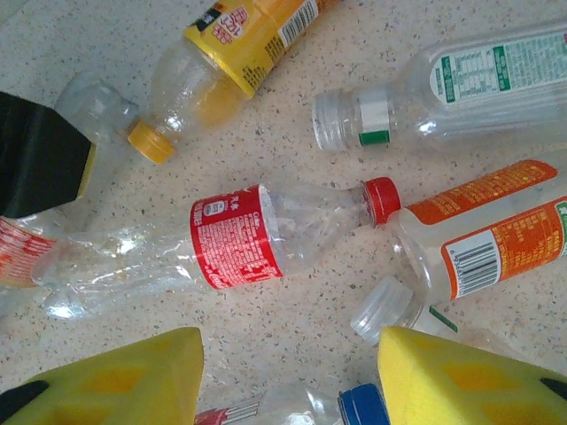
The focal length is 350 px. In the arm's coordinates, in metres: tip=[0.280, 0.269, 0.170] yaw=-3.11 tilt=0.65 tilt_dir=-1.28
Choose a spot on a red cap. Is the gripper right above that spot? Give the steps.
Red cap: pixel (381, 194)
Where the gripper would land: (332, 299)
Gap right in the image ≈ 0.035 m
Gap up in the image ≈ 0.066 m
Image right, in the arm's axes = (cos(yaw), sin(yaw)) = (cos(-3.11), sin(-3.11)) = (-1.000, -0.032)
Image up, in the arm's axes = (-sin(yaw), cos(yaw)) = (0.032, -1.000)
Move = gap right * image right + gap up * image up = 0.035 * (-1.000, -0.032) + 0.066 * (0.032, -1.000) = (-0.033, -0.067) m
New position = tip + move = (0.280, 0.269) + (-0.033, -0.067) = (0.247, 0.202) m
Distance to move = sqrt((-0.033)^2 + (-0.067)^2) = 0.075 m
Lined up (within 0.02 m)? 0.075 >= 0.02, so no
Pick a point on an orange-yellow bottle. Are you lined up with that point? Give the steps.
Orange-yellow bottle: pixel (215, 68)
Where the gripper would land: (332, 299)
Gap right in the image ≈ -0.065 m
Gap up in the image ≈ 0.149 m
Image right, in the arm's axes = (cos(yaw), sin(yaw)) = (cos(-3.11), sin(-3.11)) = (-1.000, -0.032)
Image up, in the arm's axes = (-sin(yaw), cos(yaw)) = (0.032, -1.000)
Move = gap right * image right + gap up * image up = -0.065 * (-1.000, -0.032) + 0.149 * (0.032, -1.000) = (0.070, -0.147) m
New position = tip + move = (0.280, 0.269) + (0.070, -0.147) = (0.350, 0.122) m
Distance to move = sqrt(0.070^2 + (-0.147)^2) = 0.163 m
Lined up (within 0.02 m)? 0.163 >= 0.02, so no
